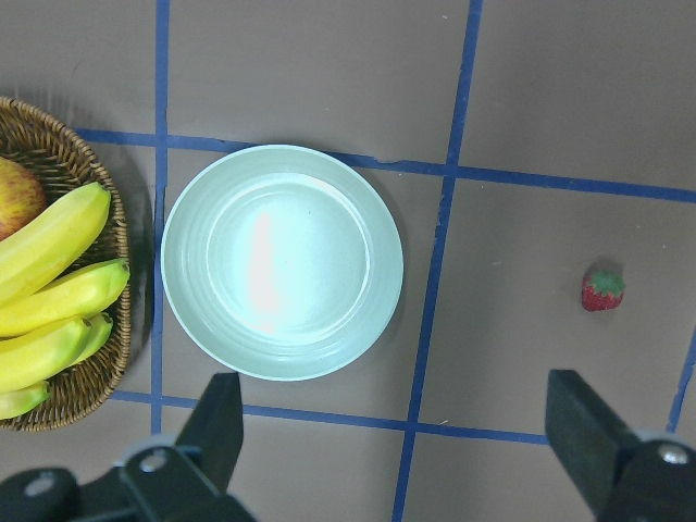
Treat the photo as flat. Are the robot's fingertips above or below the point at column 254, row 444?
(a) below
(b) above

b

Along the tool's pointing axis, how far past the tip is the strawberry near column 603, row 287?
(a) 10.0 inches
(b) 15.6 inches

a

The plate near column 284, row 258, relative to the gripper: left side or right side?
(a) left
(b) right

a

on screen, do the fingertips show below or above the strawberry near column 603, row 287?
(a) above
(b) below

b

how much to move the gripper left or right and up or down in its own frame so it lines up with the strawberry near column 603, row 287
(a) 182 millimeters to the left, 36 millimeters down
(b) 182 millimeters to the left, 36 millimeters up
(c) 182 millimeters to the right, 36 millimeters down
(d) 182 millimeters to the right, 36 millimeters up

c

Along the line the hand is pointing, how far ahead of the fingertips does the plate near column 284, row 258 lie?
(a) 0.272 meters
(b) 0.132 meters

a

